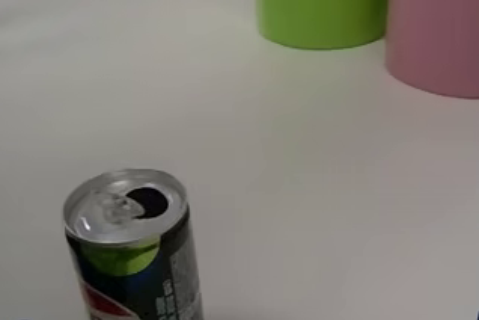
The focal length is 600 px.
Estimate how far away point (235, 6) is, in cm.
75.8
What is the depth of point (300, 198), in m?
0.41
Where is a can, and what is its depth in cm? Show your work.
Position in the image: (134, 286)
Opposite edges: (84, 294), (197, 278)
Apparent span = sqrt((197 - 84)^2 + (294 - 278)^2) = 114 px
Physical span ≈ 4.9 cm
Distance from the camera = focal length * physical span / apparent span = 600 * 4.9 / 114 = 25.8 cm
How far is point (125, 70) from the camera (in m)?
0.61
